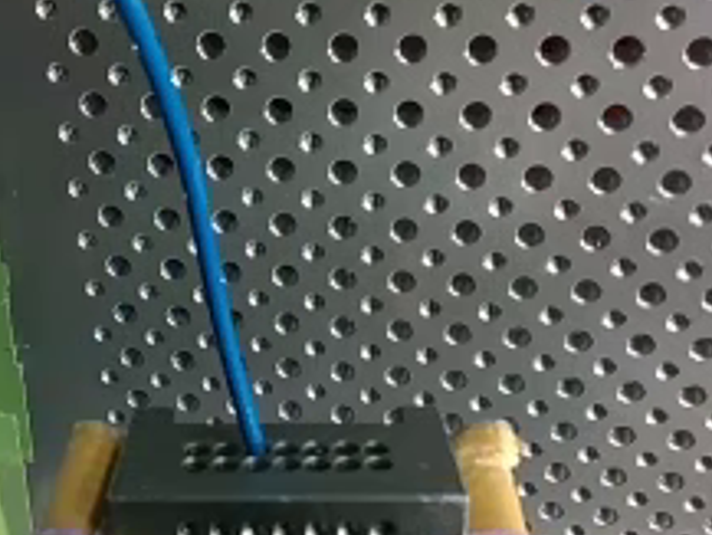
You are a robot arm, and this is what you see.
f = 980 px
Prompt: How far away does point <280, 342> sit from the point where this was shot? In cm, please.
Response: Somewhere near 35.4 cm.

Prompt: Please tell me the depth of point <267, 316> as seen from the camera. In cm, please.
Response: It's about 34.8 cm away.

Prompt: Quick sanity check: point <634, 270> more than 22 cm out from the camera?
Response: yes

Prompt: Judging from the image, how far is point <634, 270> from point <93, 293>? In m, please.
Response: Close to 0.186 m.

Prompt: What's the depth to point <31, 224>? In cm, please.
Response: Point <31, 224> sits about 33.7 cm away.

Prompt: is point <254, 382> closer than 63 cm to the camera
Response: yes

